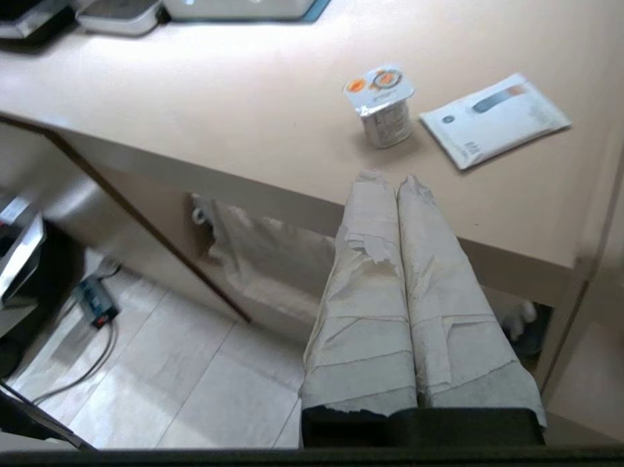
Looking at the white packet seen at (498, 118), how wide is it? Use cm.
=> About 12.3 cm across.
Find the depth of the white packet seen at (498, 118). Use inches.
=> Maybe 18.1 in.
